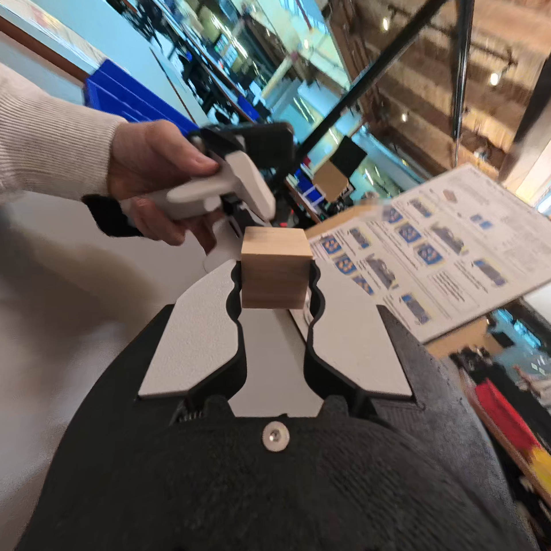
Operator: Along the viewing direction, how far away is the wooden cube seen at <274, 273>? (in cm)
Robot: 12.8 centimeters
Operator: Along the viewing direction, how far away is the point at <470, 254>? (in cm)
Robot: 43.0 centimeters
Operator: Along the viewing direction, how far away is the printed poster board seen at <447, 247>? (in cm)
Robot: 44.5 centimeters
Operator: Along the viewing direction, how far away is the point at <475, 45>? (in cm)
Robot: 311.5 centimeters
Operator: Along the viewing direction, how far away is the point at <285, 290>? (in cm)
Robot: 13.5 centimeters
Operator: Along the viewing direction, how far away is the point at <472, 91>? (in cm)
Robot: 361.3 centimeters
